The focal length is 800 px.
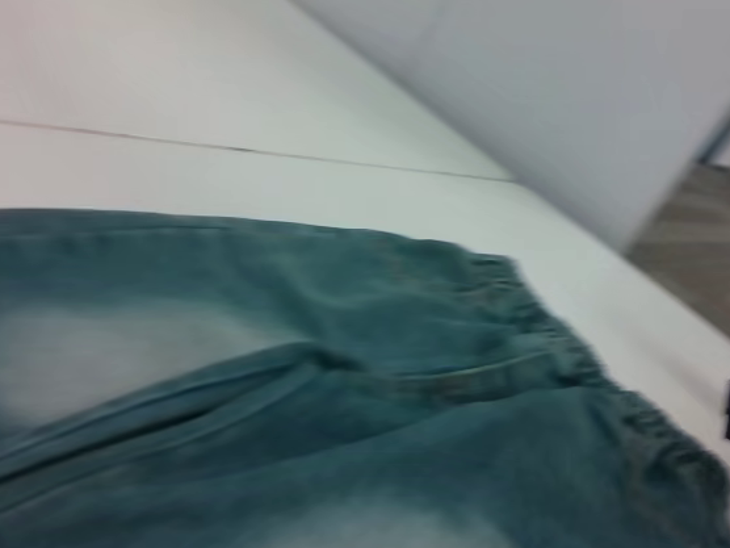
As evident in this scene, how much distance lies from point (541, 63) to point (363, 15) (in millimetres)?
294

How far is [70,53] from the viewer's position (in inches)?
24.51

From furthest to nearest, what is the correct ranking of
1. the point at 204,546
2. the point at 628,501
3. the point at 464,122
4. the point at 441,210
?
the point at 464,122 > the point at 441,210 > the point at 628,501 > the point at 204,546

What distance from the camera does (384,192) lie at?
2.333 feet

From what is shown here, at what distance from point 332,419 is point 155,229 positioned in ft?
0.519

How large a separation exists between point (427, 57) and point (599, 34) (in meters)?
0.239

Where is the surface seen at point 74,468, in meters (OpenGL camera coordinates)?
(-0.099, -0.066, -0.273)

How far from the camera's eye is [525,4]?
1.028 m

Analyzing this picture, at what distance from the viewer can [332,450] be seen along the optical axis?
353 millimetres

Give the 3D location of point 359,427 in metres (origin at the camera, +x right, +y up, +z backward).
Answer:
(-0.003, -0.072, -0.377)

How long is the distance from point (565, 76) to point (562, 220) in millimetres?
197

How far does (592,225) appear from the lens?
39.36 inches

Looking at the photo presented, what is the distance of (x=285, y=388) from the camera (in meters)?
0.356

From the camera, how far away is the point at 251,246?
485 millimetres

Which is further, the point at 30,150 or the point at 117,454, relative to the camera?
the point at 30,150

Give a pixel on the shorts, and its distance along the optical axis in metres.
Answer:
(319, 419), 0.361 metres

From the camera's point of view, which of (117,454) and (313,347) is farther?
(313,347)

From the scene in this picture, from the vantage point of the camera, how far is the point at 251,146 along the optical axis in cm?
64.9
